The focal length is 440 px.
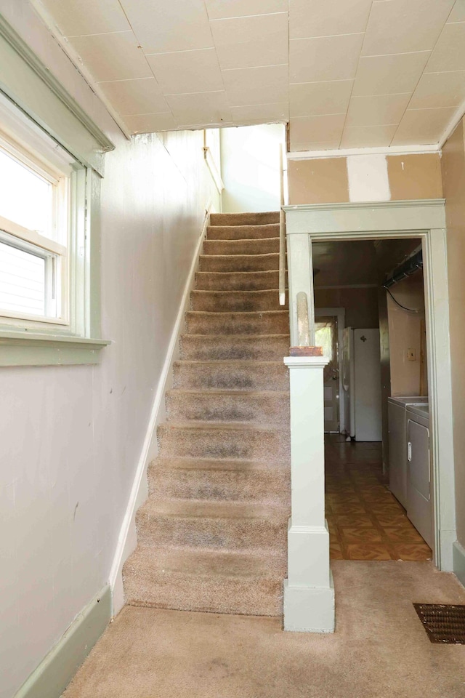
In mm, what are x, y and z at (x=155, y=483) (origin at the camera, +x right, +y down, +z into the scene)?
(-444, 776, 2543)

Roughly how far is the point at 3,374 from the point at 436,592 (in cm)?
223

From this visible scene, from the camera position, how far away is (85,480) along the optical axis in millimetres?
1776

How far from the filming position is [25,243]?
1.50 metres

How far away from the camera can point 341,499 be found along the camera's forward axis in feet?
12.2

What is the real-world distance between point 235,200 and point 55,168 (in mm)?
4942

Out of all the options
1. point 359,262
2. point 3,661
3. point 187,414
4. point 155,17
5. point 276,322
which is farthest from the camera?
point 359,262

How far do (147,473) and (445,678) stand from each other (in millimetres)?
1645

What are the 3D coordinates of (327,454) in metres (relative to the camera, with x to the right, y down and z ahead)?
(1.20, 1.33, 5.55)

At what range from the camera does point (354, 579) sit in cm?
236

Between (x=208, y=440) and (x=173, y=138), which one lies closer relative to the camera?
(x=208, y=440)

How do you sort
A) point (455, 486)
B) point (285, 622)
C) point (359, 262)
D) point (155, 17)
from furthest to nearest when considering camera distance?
point (359, 262)
point (455, 486)
point (285, 622)
point (155, 17)

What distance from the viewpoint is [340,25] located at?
1.54 metres

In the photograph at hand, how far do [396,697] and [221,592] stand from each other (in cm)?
82

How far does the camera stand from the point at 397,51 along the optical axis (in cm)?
169

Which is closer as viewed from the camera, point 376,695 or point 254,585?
point 376,695

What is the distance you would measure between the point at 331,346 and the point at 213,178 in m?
3.18

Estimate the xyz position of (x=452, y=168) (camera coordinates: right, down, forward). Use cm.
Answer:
(117, -96, 234)

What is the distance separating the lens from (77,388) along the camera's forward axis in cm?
172

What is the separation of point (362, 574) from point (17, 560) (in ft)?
6.05

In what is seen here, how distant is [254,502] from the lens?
8.02 ft

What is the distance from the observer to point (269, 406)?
294 cm

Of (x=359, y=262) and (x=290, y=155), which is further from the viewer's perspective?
(x=359, y=262)
